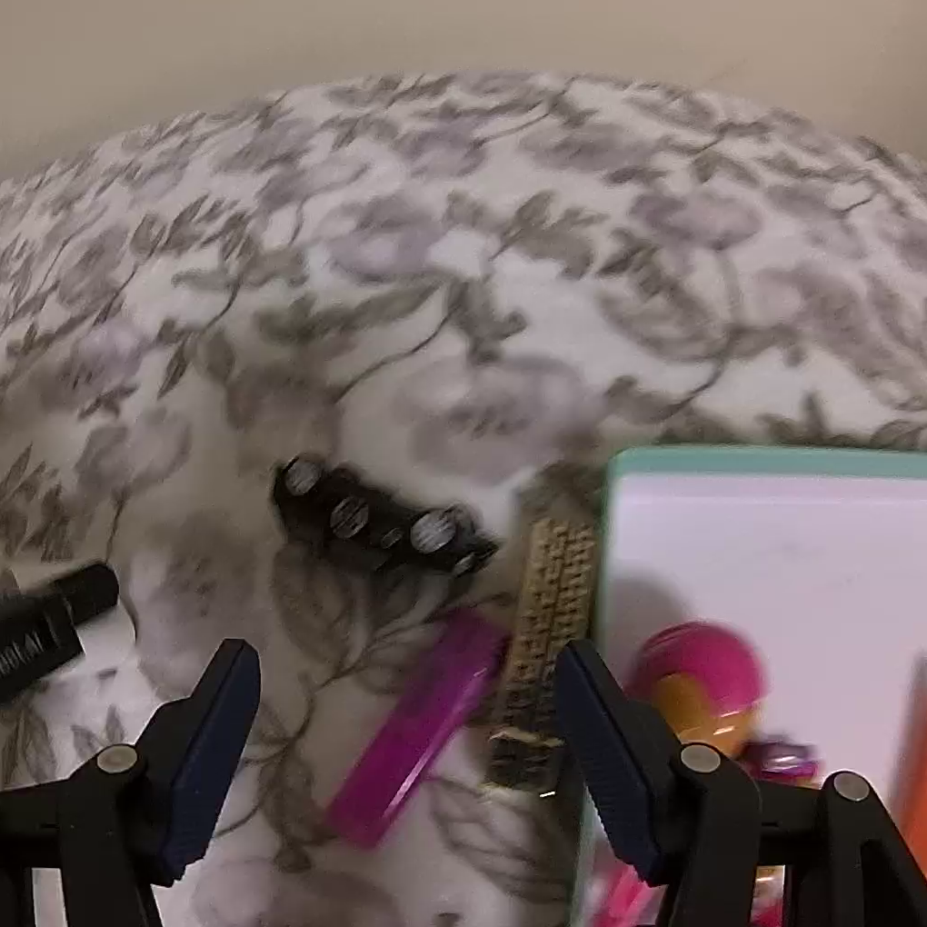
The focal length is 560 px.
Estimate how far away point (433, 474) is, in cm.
19.4
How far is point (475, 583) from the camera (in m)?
0.18
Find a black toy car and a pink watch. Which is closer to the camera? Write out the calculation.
Black toy car: at (375, 521), depth ≈ 16.0 cm
Pink watch: at (614, 918), depth ≈ 9.7 cm
Depths: 9.7 < 16.0
Closer to the camera: pink watch
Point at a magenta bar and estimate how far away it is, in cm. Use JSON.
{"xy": [416, 740], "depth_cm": 15.3}
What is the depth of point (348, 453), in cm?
20.4
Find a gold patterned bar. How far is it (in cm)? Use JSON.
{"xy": [542, 654], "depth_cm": 15.0}
